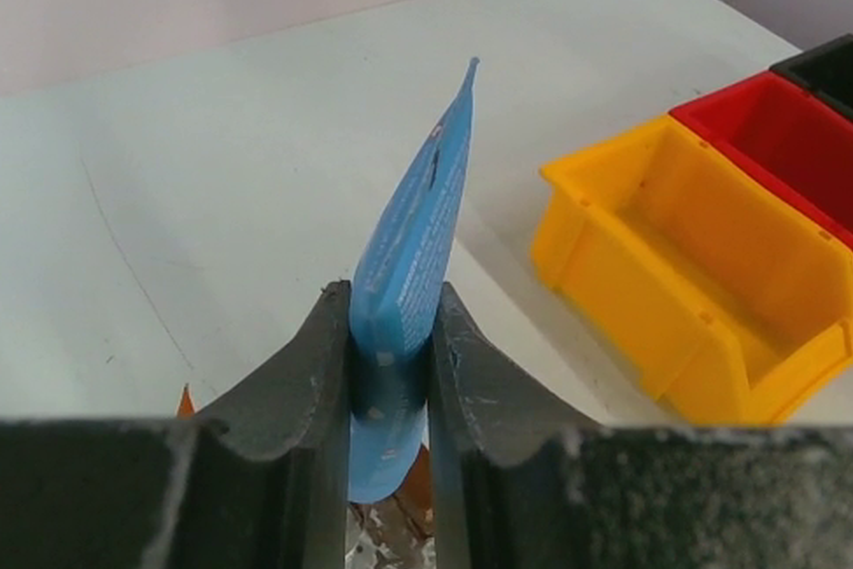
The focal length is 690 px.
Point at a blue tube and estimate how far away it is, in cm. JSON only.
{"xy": [400, 273], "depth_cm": 9.7}
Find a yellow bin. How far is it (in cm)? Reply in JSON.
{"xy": [727, 296], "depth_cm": 44.6}
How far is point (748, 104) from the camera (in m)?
0.507
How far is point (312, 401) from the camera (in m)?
0.086
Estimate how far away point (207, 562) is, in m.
0.038
